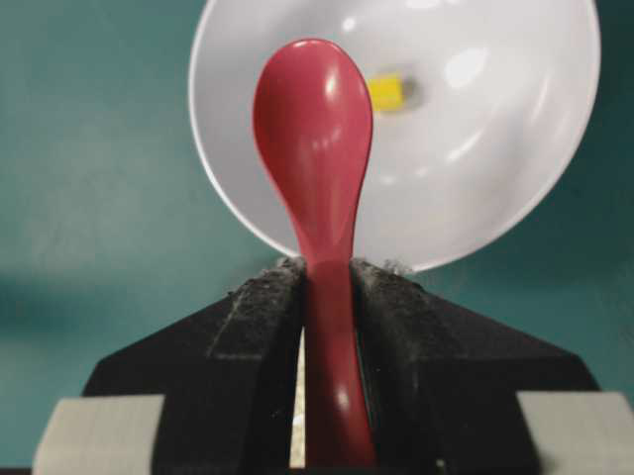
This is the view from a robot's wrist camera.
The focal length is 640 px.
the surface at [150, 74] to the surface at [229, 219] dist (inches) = 3.6
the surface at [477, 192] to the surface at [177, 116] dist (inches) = 6.7
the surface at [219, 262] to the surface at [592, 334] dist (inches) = 7.2
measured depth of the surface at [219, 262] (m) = 0.337
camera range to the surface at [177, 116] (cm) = 34.3
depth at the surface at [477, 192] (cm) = 25.3
